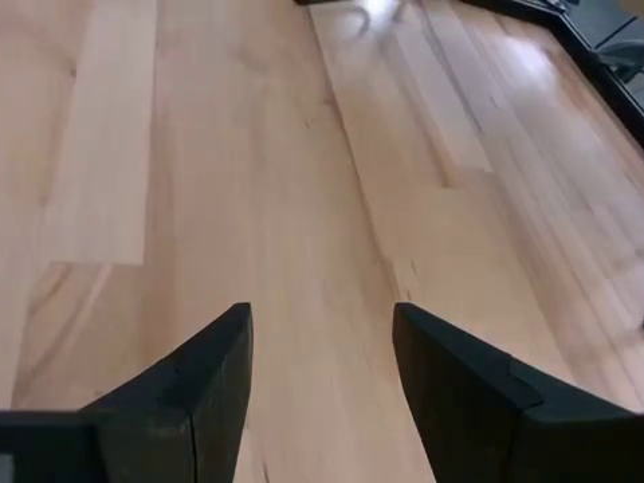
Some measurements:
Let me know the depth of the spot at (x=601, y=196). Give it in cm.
41.6 cm.
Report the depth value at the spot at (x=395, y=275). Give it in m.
0.263 m.
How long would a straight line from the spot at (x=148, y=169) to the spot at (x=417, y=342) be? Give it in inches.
7.7 in.
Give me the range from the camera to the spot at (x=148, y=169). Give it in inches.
9.3 in.
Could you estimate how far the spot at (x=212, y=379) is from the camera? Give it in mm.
65 mm.
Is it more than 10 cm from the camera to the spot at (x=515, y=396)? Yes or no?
No.
